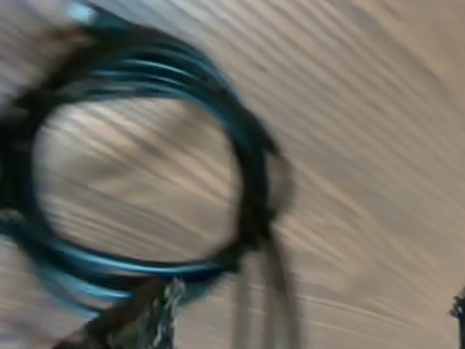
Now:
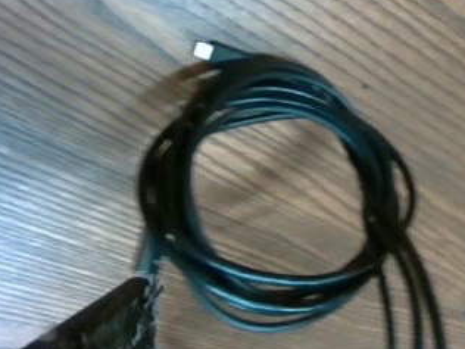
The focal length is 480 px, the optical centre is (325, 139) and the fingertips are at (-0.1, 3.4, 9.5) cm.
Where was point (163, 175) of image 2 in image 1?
[10, 147]
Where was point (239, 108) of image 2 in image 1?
[109, 79]
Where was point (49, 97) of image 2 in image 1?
out of view
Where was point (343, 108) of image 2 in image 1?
[227, 93]
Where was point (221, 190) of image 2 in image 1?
[92, 163]
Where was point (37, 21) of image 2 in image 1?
out of view
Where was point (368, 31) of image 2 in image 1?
[265, 12]
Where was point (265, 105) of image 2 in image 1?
[141, 80]
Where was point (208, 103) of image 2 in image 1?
[72, 71]
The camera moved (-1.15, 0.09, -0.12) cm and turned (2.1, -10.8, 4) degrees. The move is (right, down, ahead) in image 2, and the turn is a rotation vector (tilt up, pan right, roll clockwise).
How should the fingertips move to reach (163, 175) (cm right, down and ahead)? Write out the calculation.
Same point in image 1: (10, 147)
Lens distortion: small, but the point shifts too little to triangulate reliably
Depth: about 20.4 cm
Right of the camera = (x - centre x) * depth / focal length = (163 - 325) * 20.4 / 480 = -6.9 cm
Down from the camera = (y - centre y) * depth / focal length = (175 - 139) * 20.4 / 480 = 1.5 cm
Offset = (right, down, depth) - fingertips = (-6.9, 1.5, 20.4) - (-0.1, 3.4, 9.5) = (-6.8, -1.9, 10.9) cm
Between the fingers? no
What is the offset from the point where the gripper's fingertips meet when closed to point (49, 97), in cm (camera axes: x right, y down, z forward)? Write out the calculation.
Same point in image 1: out of view, so can't triangulate
Depth: about 20.0 cm
Right of the camera = (x - centre x) * depth / focal length = (49 - 325) * 20.0 / 480 = -11.5 cm
Down from the camera = (y - centre y) * depth / focal length = (97 - 139) * 20.0 / 480 = -1.8 cm
Offset = (right, down, depth) - fingertips = (-11.5, -1.8, 20.0) - (-0.1, 3.4, 9.5) = (-11.4, -5.2, 10.5) cm
Between the fingers? no
